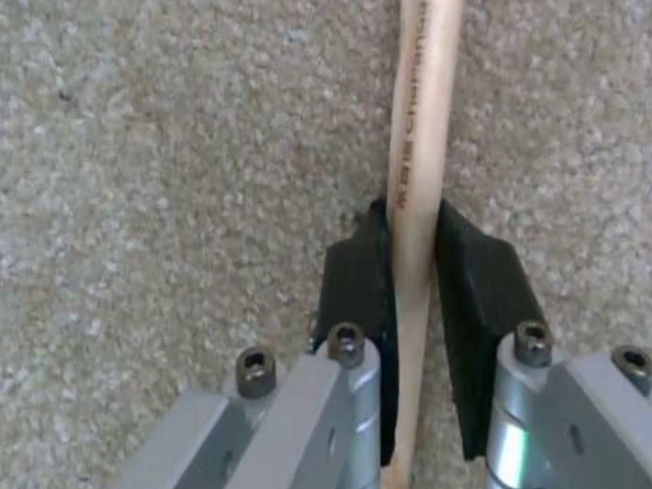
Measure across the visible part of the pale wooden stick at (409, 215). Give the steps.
True size ≈ 1.3 cm
Edge pixels: (386, 213), (437, 219)
Size in pixels = √((437 - 386)² + (219 - 213)²) = 51 px
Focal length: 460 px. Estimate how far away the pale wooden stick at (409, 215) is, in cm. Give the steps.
Depth = focal length × true size / size in pixels = 460 × 1.3 / 51 = 11.7 cm
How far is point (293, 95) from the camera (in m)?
0.124
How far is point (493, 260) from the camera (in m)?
0.100
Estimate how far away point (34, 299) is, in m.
0.131
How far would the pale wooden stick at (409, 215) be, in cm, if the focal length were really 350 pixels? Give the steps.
Depth = focal length × true size / size in pixels = 350 × 1.3 / 51 = 8.9 cm
